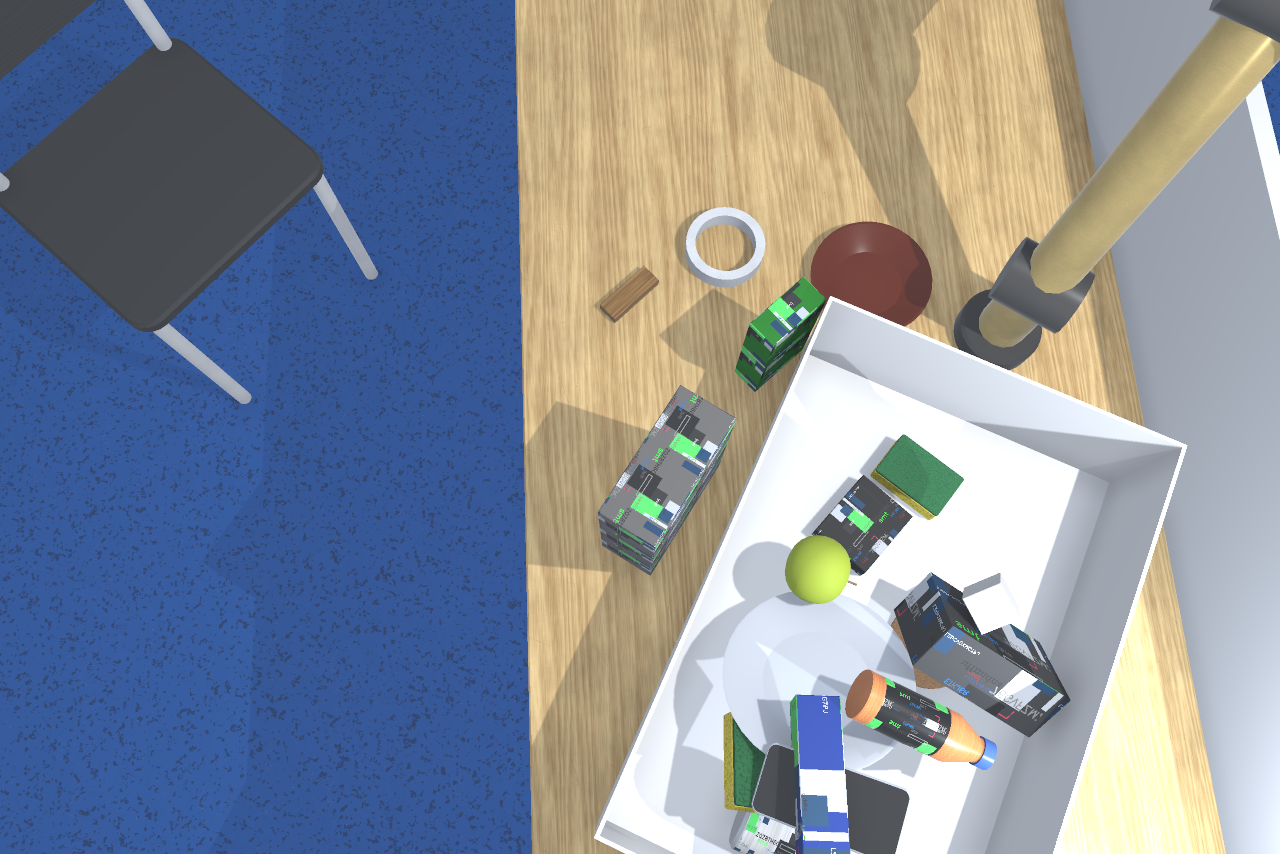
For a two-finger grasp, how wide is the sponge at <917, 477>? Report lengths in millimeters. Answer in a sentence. It's about 87 mm across.
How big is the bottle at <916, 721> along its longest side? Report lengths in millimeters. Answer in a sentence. It's about 157 mm long.
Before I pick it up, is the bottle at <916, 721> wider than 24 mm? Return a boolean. true
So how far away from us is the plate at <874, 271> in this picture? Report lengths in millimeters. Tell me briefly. Estimated at 1296 mm.
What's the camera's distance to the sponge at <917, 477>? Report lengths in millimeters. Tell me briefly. Maybe 1191 mm.
